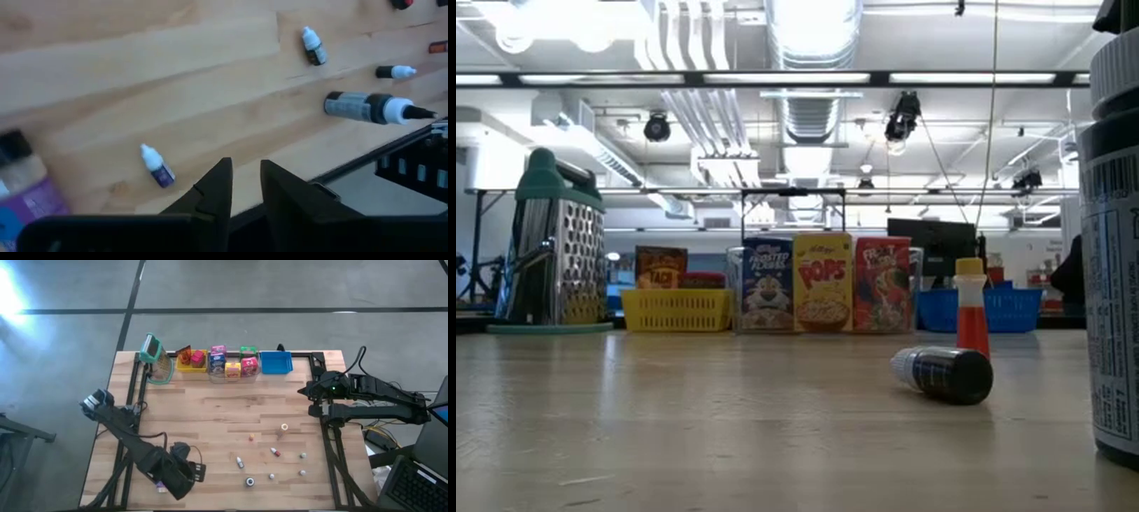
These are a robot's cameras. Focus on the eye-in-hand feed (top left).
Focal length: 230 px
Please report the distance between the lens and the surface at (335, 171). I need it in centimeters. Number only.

34.6

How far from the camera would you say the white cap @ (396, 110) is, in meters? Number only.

0.232

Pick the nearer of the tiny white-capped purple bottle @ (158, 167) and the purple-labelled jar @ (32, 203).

purple-labelled jar

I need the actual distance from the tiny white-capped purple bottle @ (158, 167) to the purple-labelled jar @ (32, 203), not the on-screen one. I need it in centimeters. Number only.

9.8

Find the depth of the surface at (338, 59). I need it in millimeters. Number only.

306

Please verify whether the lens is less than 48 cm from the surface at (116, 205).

Yes

